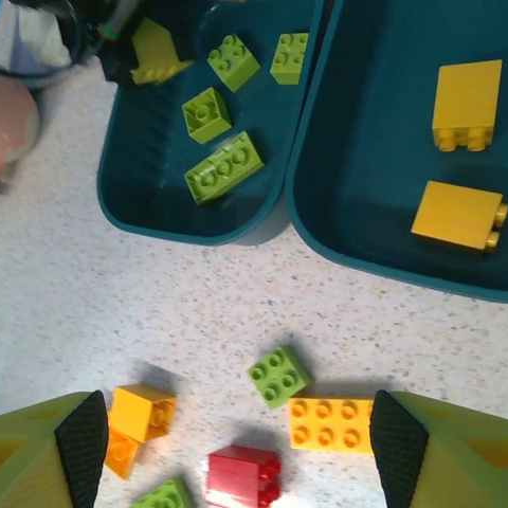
How wide is the green square from the gripper's point of view in centimetres?
3.7

Estimate the distance between the camera and the green square. Measure in centimetres.
28.0

Depth estimate for the red brick, please. Measure in centimetres.
26.8

Q: distance between the green square at pixel (x=278, y=376) and the red brick at pixel (x=243, y=475) in centimetres?
6.7

